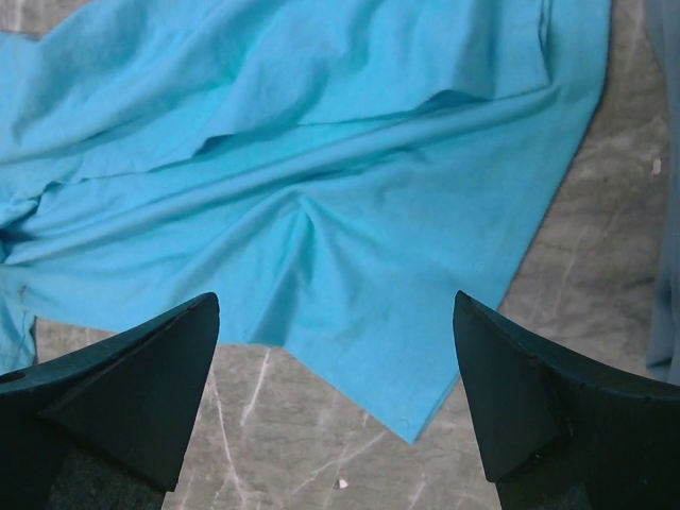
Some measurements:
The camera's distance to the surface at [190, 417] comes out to twelve centimetres.
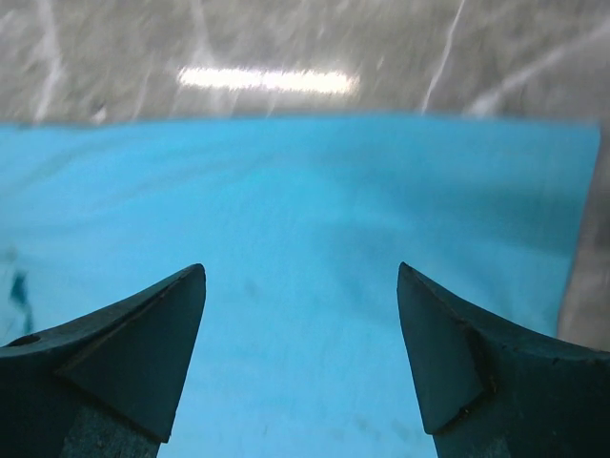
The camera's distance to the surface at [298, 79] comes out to twenty centimetres.
